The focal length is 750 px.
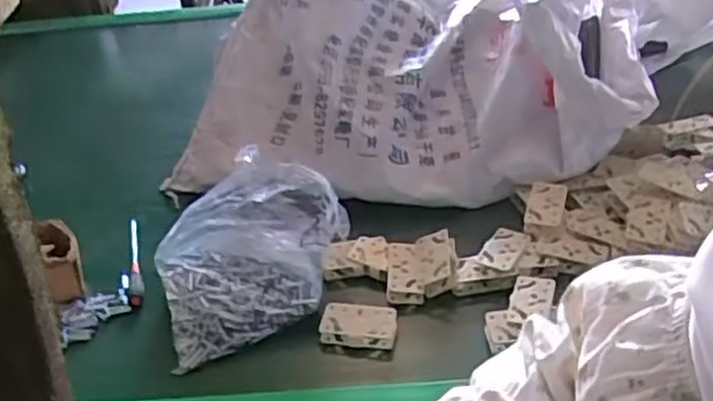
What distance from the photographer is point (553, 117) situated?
3.468 ft

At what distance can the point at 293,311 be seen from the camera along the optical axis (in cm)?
81.6

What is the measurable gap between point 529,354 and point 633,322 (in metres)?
0.07

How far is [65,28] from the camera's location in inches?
66.15

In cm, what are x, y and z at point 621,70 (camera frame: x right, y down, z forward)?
(35.8, -17.5, 101.1)

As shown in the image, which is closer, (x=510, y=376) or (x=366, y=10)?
(x=510, y=376)

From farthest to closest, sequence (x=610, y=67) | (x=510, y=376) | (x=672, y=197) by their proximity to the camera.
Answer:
(x=610, y=67) > (x=672, y=197) > (x=510, y=376)

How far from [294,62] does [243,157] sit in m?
0.23

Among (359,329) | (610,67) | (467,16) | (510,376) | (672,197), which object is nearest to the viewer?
(510,376)

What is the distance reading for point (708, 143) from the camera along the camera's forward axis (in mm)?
986

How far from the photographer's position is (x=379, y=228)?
102.6 cm

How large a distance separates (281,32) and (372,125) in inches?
9.89

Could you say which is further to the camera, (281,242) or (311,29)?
(311,29)

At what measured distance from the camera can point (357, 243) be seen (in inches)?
35.55

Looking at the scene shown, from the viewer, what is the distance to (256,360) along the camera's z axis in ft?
2.66

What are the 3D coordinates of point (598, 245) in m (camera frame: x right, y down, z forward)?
(0.285, 0.053, 0.881)

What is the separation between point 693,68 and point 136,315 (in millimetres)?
971

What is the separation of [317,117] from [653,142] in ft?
1.53

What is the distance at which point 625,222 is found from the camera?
88.6 centimetres

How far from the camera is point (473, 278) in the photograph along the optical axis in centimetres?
84.9

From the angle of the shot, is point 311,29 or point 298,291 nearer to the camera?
point 298,291

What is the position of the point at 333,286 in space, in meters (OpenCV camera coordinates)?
(-0.027, 0.101, 0.879)

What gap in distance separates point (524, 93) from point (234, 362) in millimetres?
540
